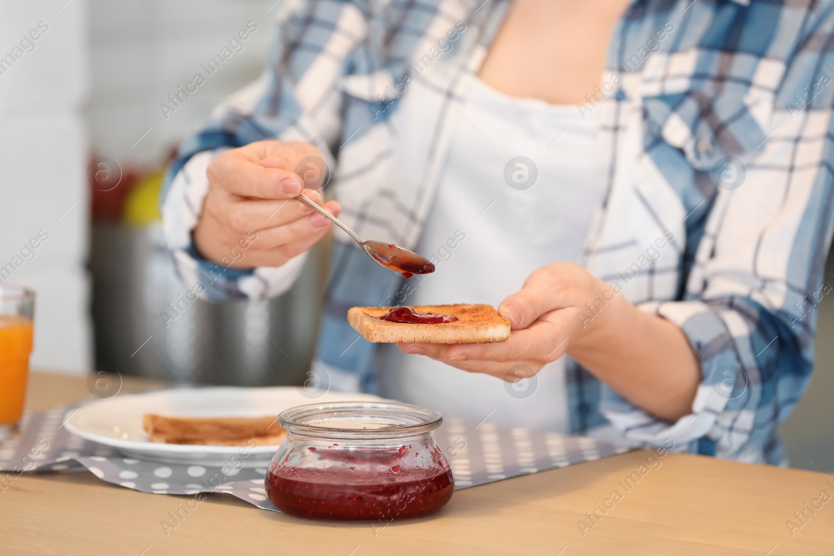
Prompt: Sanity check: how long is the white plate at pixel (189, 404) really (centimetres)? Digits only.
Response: 22.4

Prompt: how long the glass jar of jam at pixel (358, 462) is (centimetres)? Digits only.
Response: 10.0

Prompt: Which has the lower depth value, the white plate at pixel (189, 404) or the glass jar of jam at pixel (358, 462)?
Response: glass jar of jam

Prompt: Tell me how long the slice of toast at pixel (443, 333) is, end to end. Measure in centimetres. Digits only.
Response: 9.6

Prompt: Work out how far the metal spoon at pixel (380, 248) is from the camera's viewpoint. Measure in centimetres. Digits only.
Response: 80.9

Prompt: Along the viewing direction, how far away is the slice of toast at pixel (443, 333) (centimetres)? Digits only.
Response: 72.9

